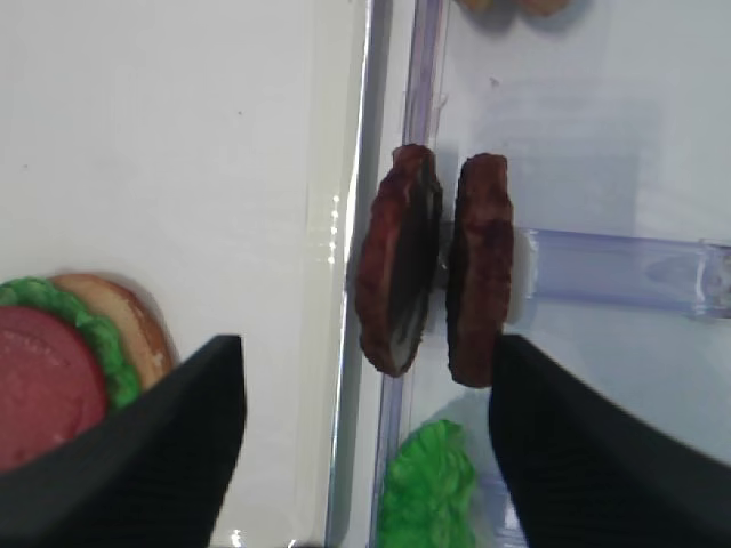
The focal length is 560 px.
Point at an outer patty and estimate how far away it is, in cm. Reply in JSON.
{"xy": [479, 268], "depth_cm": 17.8}
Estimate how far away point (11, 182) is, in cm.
28.7
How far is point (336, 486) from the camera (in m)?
0.29
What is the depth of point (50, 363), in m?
0.26
